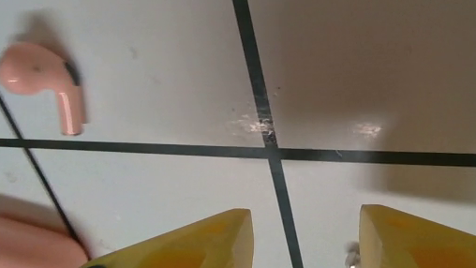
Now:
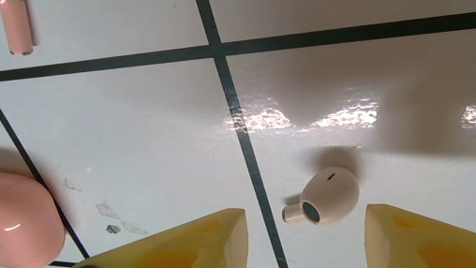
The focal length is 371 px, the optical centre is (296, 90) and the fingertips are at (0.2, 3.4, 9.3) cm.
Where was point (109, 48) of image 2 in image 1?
[159, 136]
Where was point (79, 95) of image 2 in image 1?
[124, 171]
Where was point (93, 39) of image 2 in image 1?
[145, 126]
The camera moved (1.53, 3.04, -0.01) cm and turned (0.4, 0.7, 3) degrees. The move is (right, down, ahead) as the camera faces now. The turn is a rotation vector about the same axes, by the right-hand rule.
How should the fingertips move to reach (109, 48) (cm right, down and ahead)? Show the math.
Match in image 1: (159, 136)
Lens distortion: small
Corrected for the turn = (159, 136) rotated by (-0.4, -0.7, -3) degrees = (156, 146)
Parallax in y = 146 - 48 = 98 px
Pixels from centre = 146 - 90 = 56 px
Depth = (focal length · move down - pixels from centre · move ahead) / parallax = (371 · 3.04 - 56 · (-0.01)) / 98 = (1127.84 - (-0.56)) / 98 = 1128.4 / 98 = 11.5 cm
Right of the camera = (x - centre x) · depth / focal length = (109 - 296) · 11.5 / 371 = -5.8 cm
Down from the camera = (y - centre y) · depth / focal length = (48 - 90) · 11.5 / 371 = -1.3 cm
From the fingertips = (right, down, depth) - fingertips = (-5.8, -1.3, 11.5) - (0.2, 3.4, 9.3) = (-6.0, -4.7, 2.2) cm
Between the fingers? no
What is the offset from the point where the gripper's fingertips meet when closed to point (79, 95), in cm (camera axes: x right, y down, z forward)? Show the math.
Match in image 1: (124, 171)
Lens distortion: small
Corrected for the turn = (124, 171) rotated by (-0.4, -0.7, -3) degrees = (123, 183)
Parallax in y = 183 - 95 = 88 px
Pixels from centre = 183 - 90 = 93 px
Depth = (focal length · move down - pixels from centre · move ahead) / parallax = (371 · 3.04 - 93 · (-0.01)) / 88 = (1127.84 - (-0.93)) / 88 = 1128.77 / 88 = 12.8 cm
Right of the camera = (x - centre x) · depth / focal length = (79 - 296) · 12.8 / 371 = -7.5 cm
Down from the camera = (y - centre y) · depth / focal length = (95 - 90) · 12.8 / 371 = 0.2 cm
From the fingertips = (right, down, depth) - fingertips = (-7.5, 0.2, 12.8) - (0.2, 3.4, 9.3) = (-7.7, -3.2, 3.5) cm
Between the fingers? no
